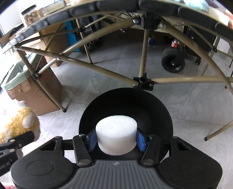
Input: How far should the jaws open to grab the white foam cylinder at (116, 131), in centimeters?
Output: 4.5 centimetres.
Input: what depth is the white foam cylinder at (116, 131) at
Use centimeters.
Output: 11.8 centimetres.
